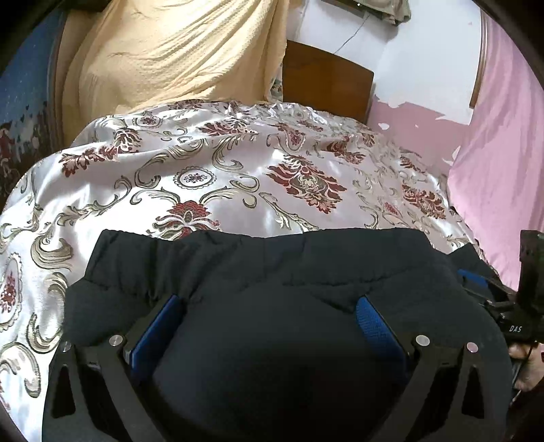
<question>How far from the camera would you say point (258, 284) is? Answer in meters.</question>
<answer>The depth is 0.125 m.</answer>
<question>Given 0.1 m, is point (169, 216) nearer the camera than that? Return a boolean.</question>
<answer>False</answer>
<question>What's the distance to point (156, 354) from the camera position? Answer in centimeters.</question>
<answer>The depth is 7.1 cm.</answer>
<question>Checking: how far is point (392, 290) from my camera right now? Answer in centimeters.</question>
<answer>The depth is 12.4 cm.</answer>
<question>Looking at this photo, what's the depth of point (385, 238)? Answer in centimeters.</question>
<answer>It's 15.2 cm away.</answer>
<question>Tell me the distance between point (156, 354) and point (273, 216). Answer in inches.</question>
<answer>Somewhere around 8.5 in.</answer>
